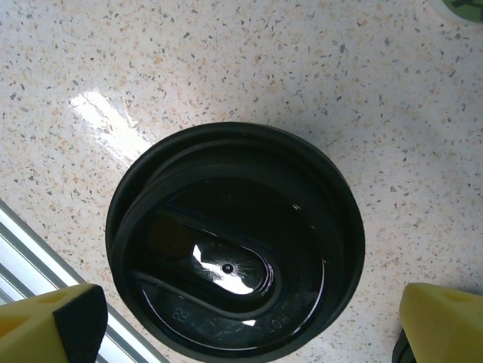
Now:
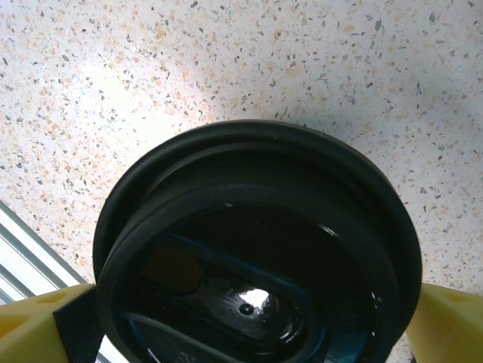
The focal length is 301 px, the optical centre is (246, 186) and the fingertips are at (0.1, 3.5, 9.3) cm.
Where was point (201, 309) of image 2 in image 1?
[192, 270]
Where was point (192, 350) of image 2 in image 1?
[185, 304]
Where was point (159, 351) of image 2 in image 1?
[159, 307]
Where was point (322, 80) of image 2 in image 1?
[298, 95]
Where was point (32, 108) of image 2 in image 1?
[45, 127]
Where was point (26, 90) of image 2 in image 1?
[40, 111]
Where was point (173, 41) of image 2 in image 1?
[169, 65]
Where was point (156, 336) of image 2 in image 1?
[157, 294]
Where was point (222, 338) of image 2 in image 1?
[210, 293]
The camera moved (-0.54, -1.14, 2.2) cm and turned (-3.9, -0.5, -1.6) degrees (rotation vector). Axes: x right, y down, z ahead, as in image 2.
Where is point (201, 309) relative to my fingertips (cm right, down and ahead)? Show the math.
In image 1: (192, 270)
Lens distortion: small
Corrected for the turn = (192, 270) rotated by (3.9, 0.5, 1.6) degrees = (194, 247)
Disparity in y = 247 - 309 = -62 px
Pixels from centre = 247 - 186 = 61 px
Depth = (focal length * move down - pixels from centre * move ahead) / disparity = (301 * (-1.14) - 61 * 2.2) / (-62) = (-343.14 - 134.2) / (-62) = -477.34 / (-62) = 7.7 cm
Right of the camera = (x - centre x) * depth / focal length = (201 - 246) * 7.7 / 301 = -1.2 cm
Down from the camera = (y - centre y) * depth / focal length = (309 - 186) * 7.7 / 301 = 3.1 cm
From the fingertips = (right, down, depth) - fingertips = (-1.2, 3.1, 7.7) - (0.1, 3.5, 9.3) = (-1.3, -0.4, -1.6) cm
Would closing now pinch that exact spot? yes
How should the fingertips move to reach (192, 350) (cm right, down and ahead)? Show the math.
In image 1: (185, 304)
Lens distortion: small
Corrected for the turn = (185, 304) rotated by (3.9, 0.5, 1.6) degrees = (186, 279)
Disparity in y = 279 - 350 = -71 px
Pixels from centre = 279 - 186 = 93 px
Depth = (focal length * move down - pixels from centre * move ahead) / disparity = (301 * (-1.14) - 93 * 2.2) / (-71) = (-343.14 - 204.6) / (-71) = -547.74 / (-71) = 7.7 cm
Right of the camera = (x - centre x) * depth / focal length = (192 - 246) * 7.7 / 301 = -1.4 cm
Down from the camera = (y - centre y) * depth / focal length = (350 - 186) * 7.7 / 301 = 4.2 cm
From the fingertips = (right, down, depth) - fingertips = (-1.4, 4.2, 7.7) - (0.1, 3.5, 9.3) = (-1.5, 0.7, -1.6) cm
Would closing now pinch that exact spot? yes
